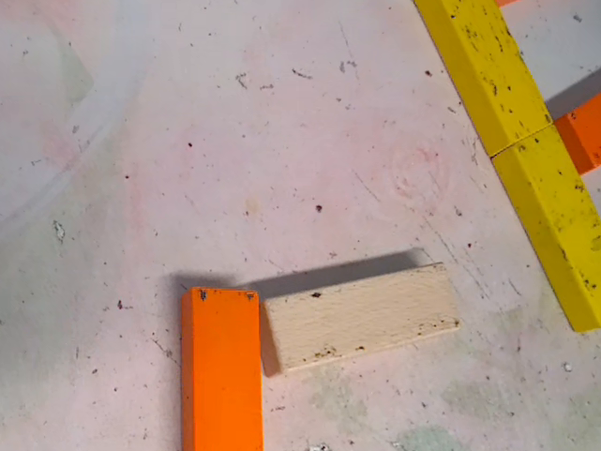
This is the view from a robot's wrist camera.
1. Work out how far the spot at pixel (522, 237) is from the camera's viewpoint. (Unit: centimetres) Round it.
34 cm.
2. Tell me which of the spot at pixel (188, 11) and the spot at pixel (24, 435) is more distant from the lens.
The spot at pixel (188, 11).
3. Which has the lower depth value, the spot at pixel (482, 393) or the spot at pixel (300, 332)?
The spot at pixel (300, 332).
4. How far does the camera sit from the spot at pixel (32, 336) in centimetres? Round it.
22 cm.
